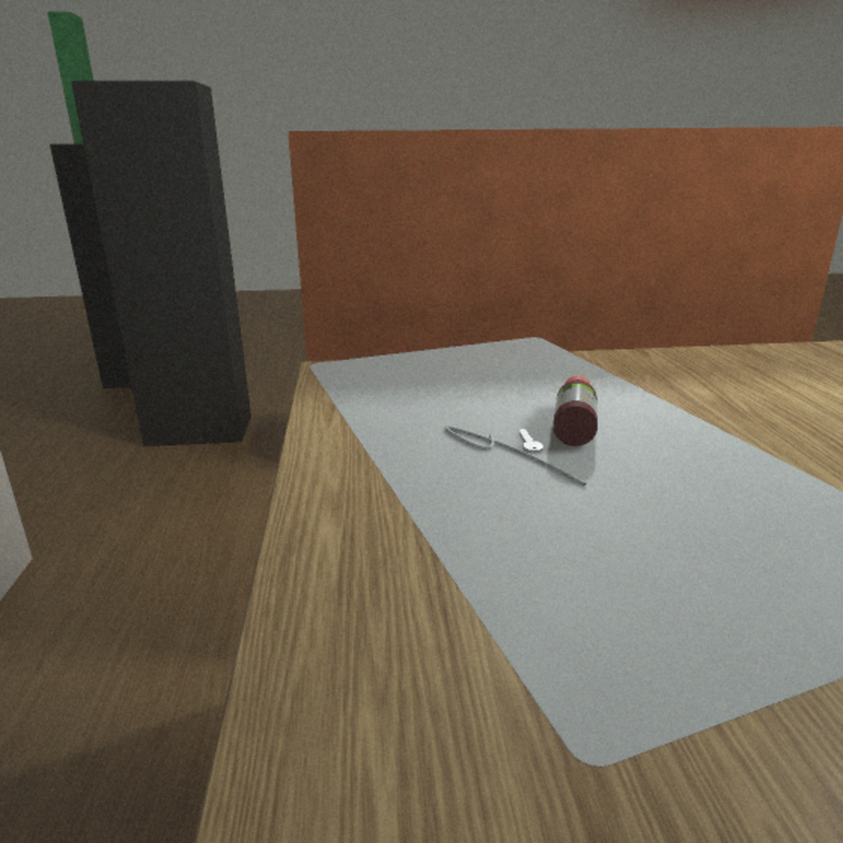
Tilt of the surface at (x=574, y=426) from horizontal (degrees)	90
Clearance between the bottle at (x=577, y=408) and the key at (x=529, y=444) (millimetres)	16
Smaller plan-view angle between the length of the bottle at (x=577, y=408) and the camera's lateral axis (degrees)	76
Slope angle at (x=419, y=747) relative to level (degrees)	0
